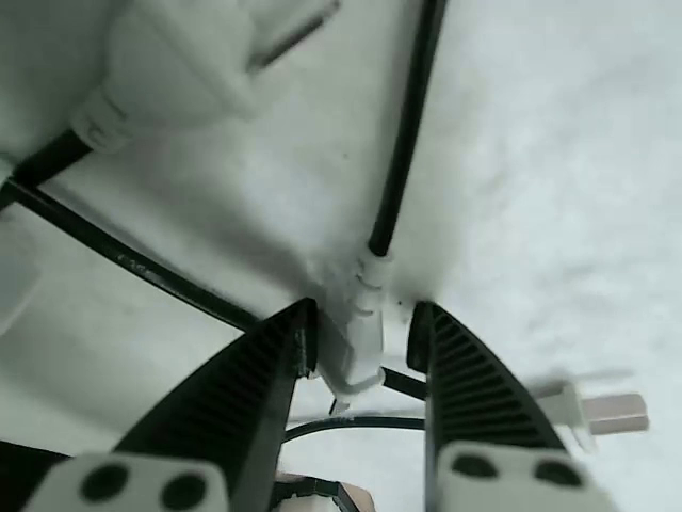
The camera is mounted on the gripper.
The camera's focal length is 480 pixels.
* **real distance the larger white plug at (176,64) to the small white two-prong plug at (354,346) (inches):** 2.8
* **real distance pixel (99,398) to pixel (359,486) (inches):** 5.0
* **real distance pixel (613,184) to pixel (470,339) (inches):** 1.7
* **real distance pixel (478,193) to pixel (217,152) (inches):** 2.0
